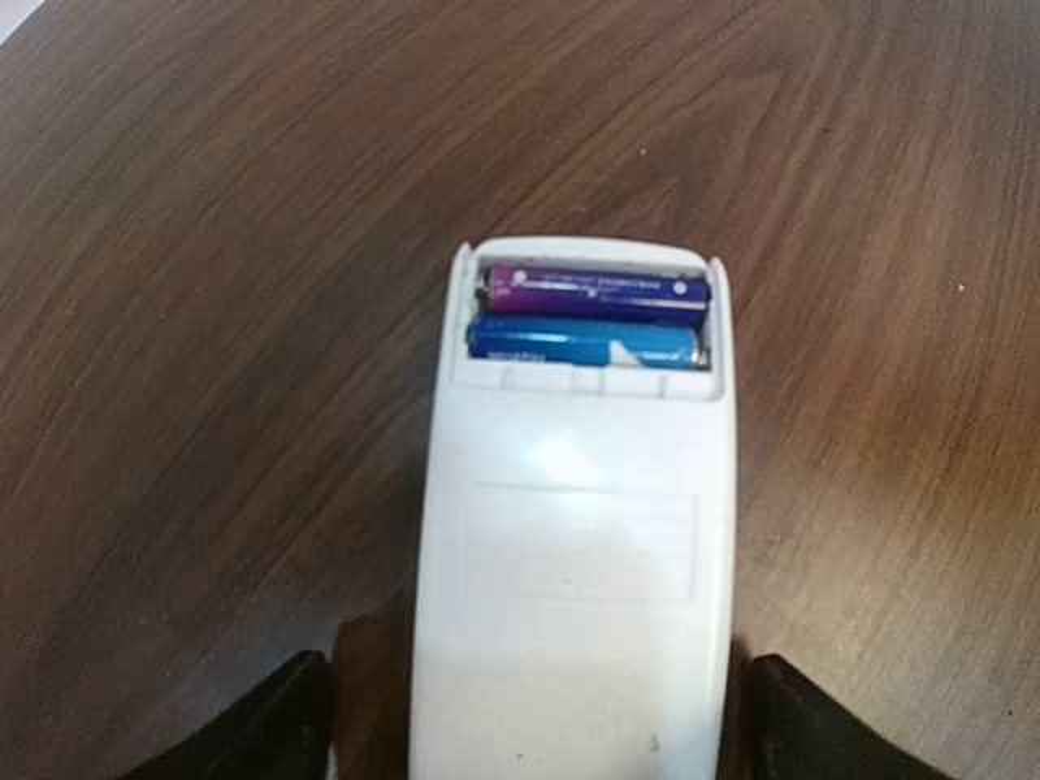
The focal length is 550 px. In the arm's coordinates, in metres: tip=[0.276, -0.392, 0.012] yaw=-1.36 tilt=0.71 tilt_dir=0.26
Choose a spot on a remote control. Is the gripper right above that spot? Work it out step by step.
Remote control: pixel (571, 553)
Spot straight below the gripper: (539, 690)
Error right in the image ≈ 0.005 m
Error up in the image ≈ 0.025 m
Image right, in the arm's axes = (cos(yaw), sin(yaw)) = (cos(-1.36), sin(-1.36)) = (0.209, -0.978)
Image up, in the arm's axes = (-sin(yaw), cos(yaw)) = (0.978, 0.209)
Move = error right · image right + error up · image up = 0.005 · (0.209, -0.978) + 0.025 · (0.978, 0.209) = (0.025, 0.000) m
Target = tip + move = (0.276, -0.392) + (0.025, 0.000) = (0.301, -0.392) m
Length of the move = √(0.025² + 0.000²) = 0.025 m
Lined up (within 0.02 m)? 0.025 ≥ 0.02, so no
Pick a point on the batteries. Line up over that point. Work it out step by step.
Batteries: pixel (589, 340)
Spot straight below the gripper: (539, 690)
Error right in the image ≈ 0.009 m
Error up in the image ≈ 0.063 m
Image right, in the arm's axes = (cos(yaw), sin(yaw)) = (cos(-1.36), sin(-1.36)) = (0.209, -0.978)
Image up, in the arm's axes = (-sin(yaw), cos(yaw)) = (0.978, 0.209)
Move = error right · image right + error up · image up = 0.009 · (0.209, -0.978) + 0.063 · (0.978, 0.209) = (0.063, 0.004) m
Target = tip + move = (0.276, -0.392) + (0.063, 0.004) = (0.339, -0.388) m
Length of the move = √(0.063² + 0.004²) = 0.063 m
Already lined up (within 0.02 m)? 0.063 ≥ 0.02, so no
